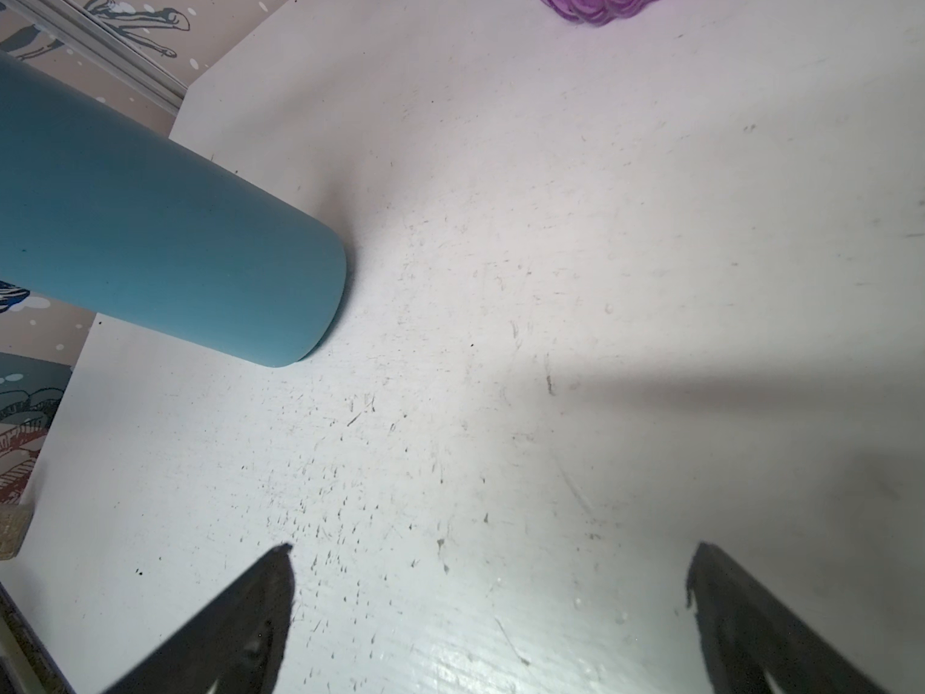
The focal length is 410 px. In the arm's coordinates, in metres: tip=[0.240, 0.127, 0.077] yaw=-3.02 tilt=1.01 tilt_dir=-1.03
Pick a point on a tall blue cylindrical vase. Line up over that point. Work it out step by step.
Tall blue cylindrical vase: pixel (62, 201)
Spot straight below the gripper: (592, 552)
Offset right in the picture ≈ -0.156 m
Offset up in the picture ≈ 0.121 m
Picture right, in the arm's axes = (cos(yaw), sin(yaw)) = (cos(-3.02), sin(-3.02)) = (-0.993, -0.121)
Picture up, in the arm's axes = (-sin(yaw), cos(yaw)) = (0.121, -0.993)
Move = offset right × picture right + offset up × picture up = -0.156 × (-0.993, -0.121) + 0.121 × (0.121, -0.993) = (0.170, -0.101) m
Goal = tip + move = (0.240, 0.127) + (0.170, -0.101) = (0.410, 0.026) m
Distance to move = √(0.170² + (-0.101)²) = 0.198 m
Lined up before the move (within 0.02 m)? 0.198 ≥ 0.02, so no
